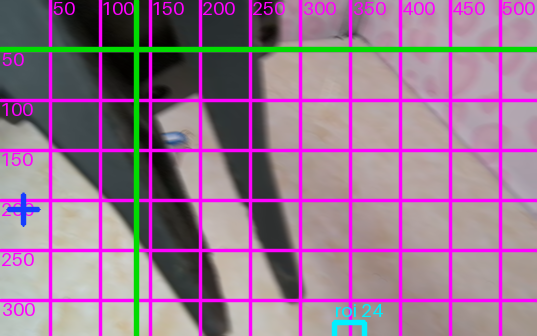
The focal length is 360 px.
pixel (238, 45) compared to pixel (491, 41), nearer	pixel (238, 45)
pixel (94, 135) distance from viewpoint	6.8 cm
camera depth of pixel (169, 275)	7.1 cm
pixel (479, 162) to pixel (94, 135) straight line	63.3 cm
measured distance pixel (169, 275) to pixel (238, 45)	4.5 cm
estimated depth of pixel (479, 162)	59.3 cm
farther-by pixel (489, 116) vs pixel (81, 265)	26.2 cm
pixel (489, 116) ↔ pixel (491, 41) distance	10.3 cm
